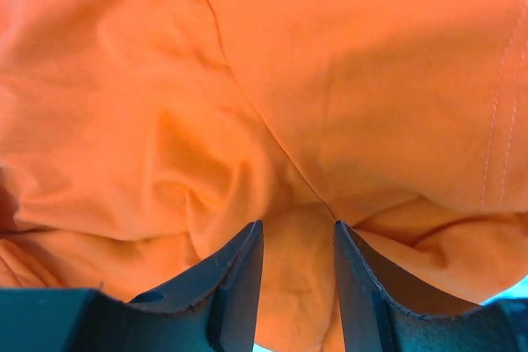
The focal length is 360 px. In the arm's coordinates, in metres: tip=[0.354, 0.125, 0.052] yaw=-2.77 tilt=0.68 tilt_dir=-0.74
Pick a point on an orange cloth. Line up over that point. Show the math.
Orange cloth: pixel (186, 103)
Going straight down, the gripper lands at: (307, 219)
Gap right in the picture: about -0.066 m
Gap up in the picture: about 0.049 m
Picture right, in the arm's axes = (cos(yaw), sin(yaw)) = (cos(-2.77), sin(-2.77)) = (-0.932, -0.363)
Picture up, in the arm's axes = (-sin(yaw), cos(yaw)) = (0.363, -0.932)
Move = gap right * picture right + gap up * picture up = -0.066 * (-0.932, -0.363) + 0.049 * (0.363, -0.932) = (0.079, -0.022) m
Target = tip + move = (0.354, 0.125) + (0.079, -0.022) = (0.433, 0.103) m
Distance to move = sqrt(0.079^2 + (-0.022)^2) = 0.082 m
Lined up to begin with (within 0.02 m)? 0.082 >= 0.02, so no
